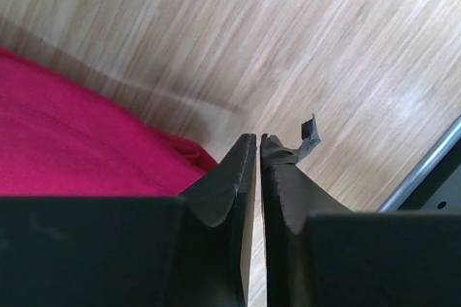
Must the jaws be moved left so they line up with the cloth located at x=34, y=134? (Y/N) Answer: Y
